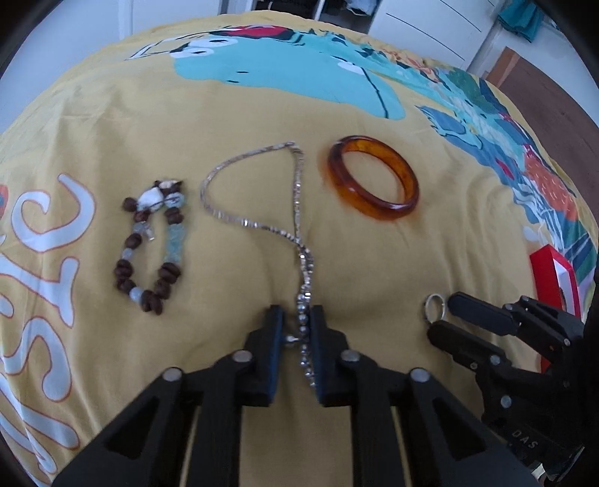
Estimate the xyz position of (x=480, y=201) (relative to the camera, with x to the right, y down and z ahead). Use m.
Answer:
(0.202, -0.056, 0.188)

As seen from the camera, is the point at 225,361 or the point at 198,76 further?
the point at 198,76

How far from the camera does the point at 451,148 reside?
22.3 cm

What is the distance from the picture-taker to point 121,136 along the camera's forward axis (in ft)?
0.41

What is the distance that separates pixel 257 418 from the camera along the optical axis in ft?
0.26

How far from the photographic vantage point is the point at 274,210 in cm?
12.6

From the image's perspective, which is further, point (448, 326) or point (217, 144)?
point (217, 144)

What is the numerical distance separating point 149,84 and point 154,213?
18.6 cm

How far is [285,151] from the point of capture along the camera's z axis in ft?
0.48

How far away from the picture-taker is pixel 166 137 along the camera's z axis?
0.440 ft

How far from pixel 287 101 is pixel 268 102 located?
1.8 centimetres

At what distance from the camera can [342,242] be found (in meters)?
0.13

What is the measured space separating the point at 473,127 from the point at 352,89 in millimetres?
323

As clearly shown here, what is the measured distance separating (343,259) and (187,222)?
8.7 cm

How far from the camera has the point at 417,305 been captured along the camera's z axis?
12.1cm

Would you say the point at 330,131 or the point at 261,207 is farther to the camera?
the point at 330,131

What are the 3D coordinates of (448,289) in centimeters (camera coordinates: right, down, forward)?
(10.4, 2.5, 13.1)

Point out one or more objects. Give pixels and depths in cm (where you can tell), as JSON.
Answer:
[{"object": "bracelet", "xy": [149, 247]}, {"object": "chain", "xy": [295, 194]}, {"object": "sheet", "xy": [224, 112], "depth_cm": 15.4}, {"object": "bangle", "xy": [374, 176]}]
